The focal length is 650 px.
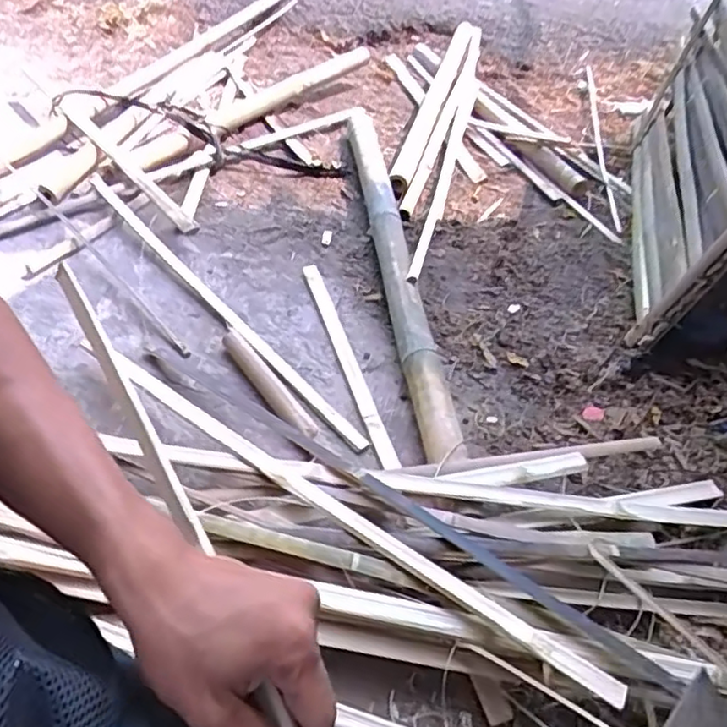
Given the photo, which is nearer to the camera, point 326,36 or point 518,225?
point 518,225

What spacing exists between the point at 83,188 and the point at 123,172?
3.60 inches

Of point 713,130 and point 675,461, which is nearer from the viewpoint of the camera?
point 675,461

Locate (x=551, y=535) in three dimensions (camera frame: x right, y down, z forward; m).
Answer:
(0.227, 0.208, 0.785)

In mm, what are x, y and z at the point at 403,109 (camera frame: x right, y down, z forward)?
(122, -774, 1980)

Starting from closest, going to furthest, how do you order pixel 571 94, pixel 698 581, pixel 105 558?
pixel 105 558
pixel 698 581
pixel 571 94

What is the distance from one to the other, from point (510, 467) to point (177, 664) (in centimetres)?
60.8

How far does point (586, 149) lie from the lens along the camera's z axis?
1749mm

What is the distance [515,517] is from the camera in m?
0.823

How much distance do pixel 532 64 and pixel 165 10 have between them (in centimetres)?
142.7

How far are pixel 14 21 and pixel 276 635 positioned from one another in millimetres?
2670

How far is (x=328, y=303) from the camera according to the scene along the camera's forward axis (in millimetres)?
1188

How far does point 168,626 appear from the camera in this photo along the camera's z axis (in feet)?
1.038

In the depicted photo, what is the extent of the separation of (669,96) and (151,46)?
1679mm

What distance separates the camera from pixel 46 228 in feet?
4.138

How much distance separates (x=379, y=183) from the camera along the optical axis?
4.862 ft

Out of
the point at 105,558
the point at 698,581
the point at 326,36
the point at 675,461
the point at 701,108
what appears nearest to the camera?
the point at 105,558

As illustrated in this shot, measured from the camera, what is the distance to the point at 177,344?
1.066 m

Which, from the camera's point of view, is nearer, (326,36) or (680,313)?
(680,313)

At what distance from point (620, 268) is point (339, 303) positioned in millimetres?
561

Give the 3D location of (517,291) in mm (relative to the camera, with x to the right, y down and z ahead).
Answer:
(302, -141, 1271)

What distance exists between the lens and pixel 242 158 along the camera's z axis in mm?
1578

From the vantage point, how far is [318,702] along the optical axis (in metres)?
0.317
